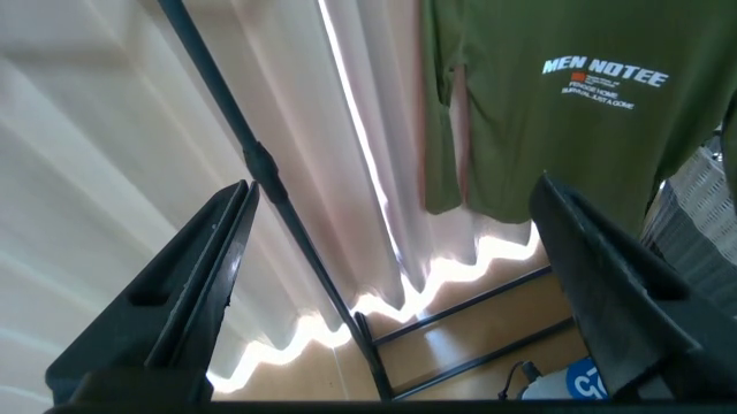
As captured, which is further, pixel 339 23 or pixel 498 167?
pixel 498 167

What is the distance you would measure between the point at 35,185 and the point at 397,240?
705 mm

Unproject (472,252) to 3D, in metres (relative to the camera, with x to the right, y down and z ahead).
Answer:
(0.313, 0.135, 1.087)

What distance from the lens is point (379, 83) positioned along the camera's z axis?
61.3cm

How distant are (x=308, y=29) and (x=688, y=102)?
1.605ft

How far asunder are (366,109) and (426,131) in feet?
0.434

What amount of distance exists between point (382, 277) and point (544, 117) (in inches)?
24.50

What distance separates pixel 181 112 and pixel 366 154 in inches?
12.71

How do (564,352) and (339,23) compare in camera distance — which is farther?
(564,352)

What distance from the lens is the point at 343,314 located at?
0.761 m

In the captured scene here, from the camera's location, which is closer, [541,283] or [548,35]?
[548,35]

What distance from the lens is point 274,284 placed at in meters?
0.946

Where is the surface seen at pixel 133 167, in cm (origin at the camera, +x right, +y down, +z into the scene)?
(-35.9, -6.0, 58.1)

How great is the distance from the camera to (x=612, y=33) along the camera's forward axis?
0.434 meters

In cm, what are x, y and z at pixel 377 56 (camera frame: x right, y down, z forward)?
(2.0, -23.1, 58.2)

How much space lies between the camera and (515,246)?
1156mm

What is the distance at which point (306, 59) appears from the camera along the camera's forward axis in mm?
568

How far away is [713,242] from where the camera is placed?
29.24 inches

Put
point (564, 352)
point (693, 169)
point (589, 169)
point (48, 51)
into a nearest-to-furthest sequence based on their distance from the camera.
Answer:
point (48, 51) → point (589, 169) → point (693, 169) → point (564, 352)

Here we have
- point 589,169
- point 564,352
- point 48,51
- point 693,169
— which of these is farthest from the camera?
point 564,352

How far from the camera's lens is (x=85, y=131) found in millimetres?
517

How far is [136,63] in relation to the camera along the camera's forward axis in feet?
1.679

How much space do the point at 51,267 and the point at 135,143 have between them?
305 millimetres
